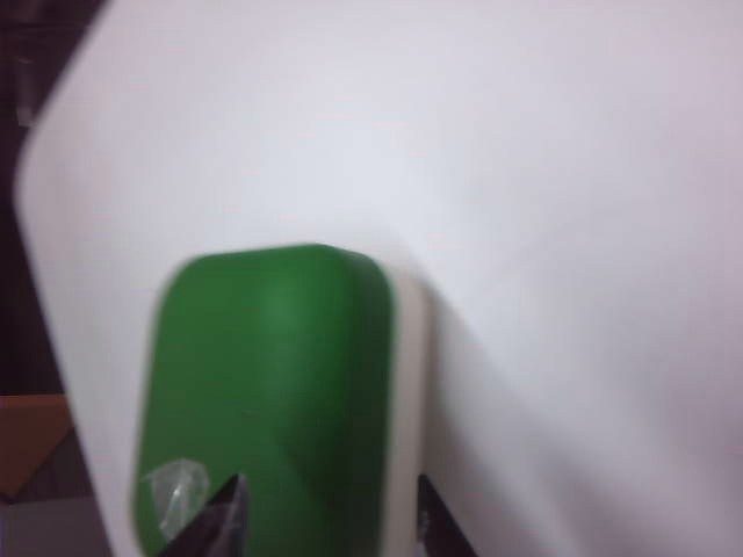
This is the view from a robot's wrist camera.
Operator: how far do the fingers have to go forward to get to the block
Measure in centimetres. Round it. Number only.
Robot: 5
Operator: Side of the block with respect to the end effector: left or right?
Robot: left
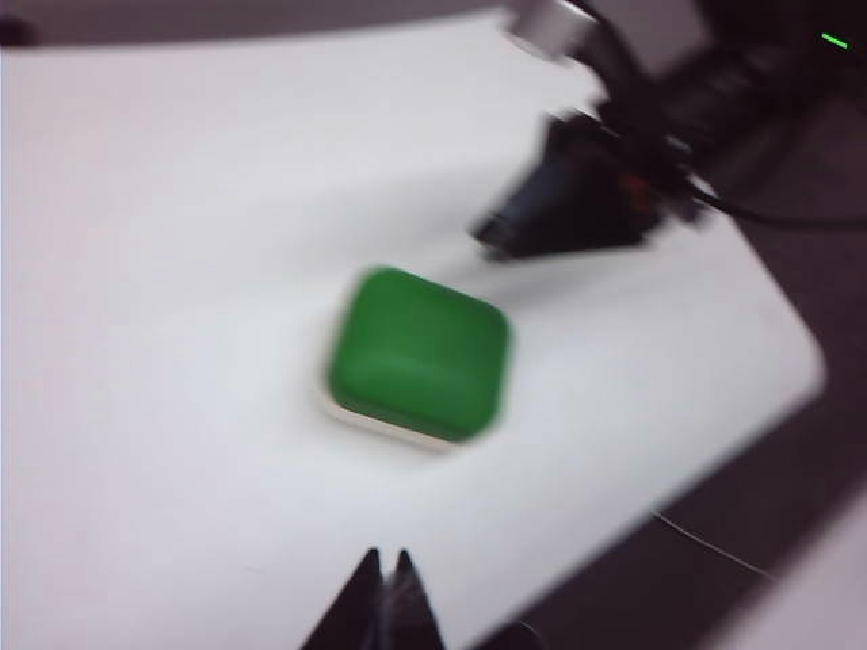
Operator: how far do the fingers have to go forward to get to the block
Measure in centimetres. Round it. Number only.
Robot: 22
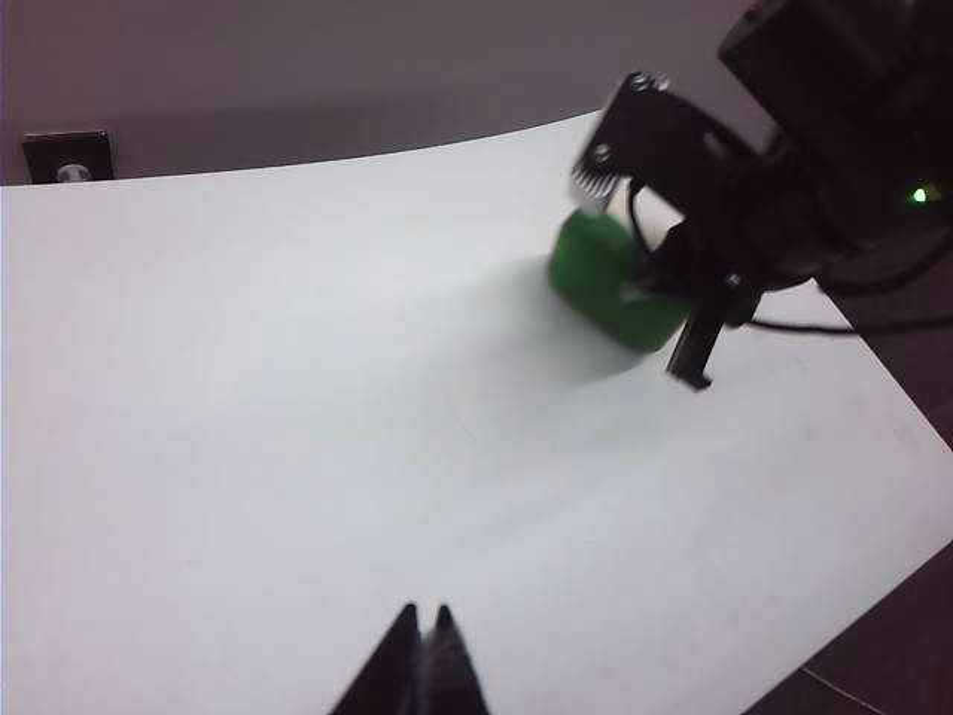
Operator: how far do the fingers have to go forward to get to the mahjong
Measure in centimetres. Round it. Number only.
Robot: 34
